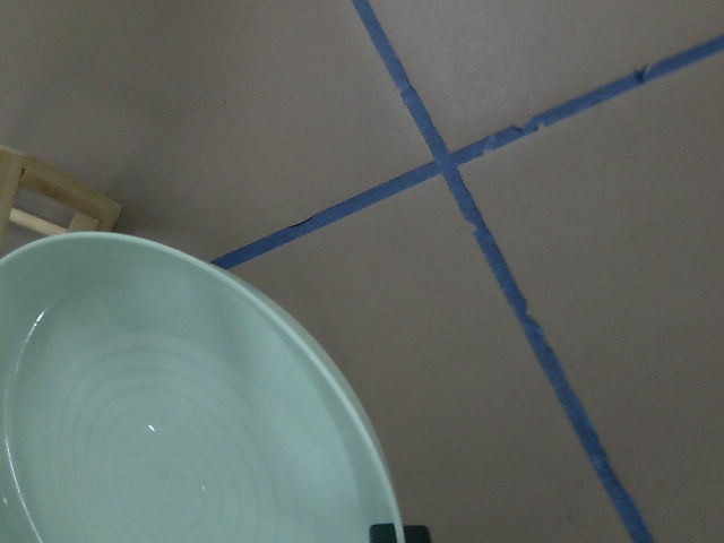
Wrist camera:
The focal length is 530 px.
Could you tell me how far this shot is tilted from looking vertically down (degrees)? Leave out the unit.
16
